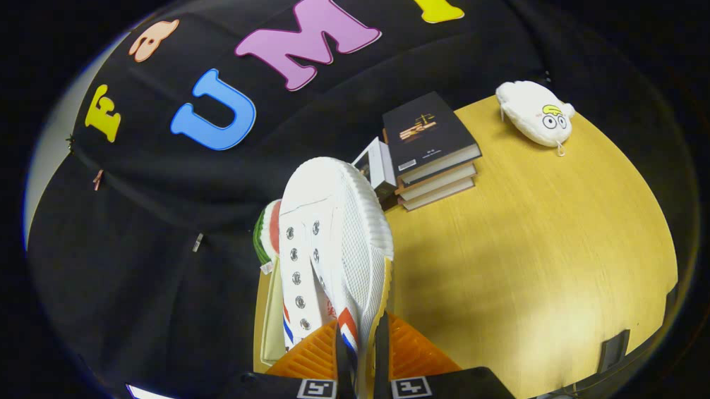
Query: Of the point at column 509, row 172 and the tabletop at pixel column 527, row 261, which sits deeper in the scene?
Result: The point at column 509, row 172
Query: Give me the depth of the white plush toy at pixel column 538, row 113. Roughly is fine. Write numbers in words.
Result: Thirty-two centimetres
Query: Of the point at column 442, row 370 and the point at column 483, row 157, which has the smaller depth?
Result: The point at column 442, row 370
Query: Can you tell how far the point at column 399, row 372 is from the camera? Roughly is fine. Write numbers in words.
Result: Seven centimetres
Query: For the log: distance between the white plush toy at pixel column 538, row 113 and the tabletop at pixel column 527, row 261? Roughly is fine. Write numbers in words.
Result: Thirty-three centimetres
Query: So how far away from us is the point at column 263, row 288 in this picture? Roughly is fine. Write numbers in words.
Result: Seventy-four centimetres
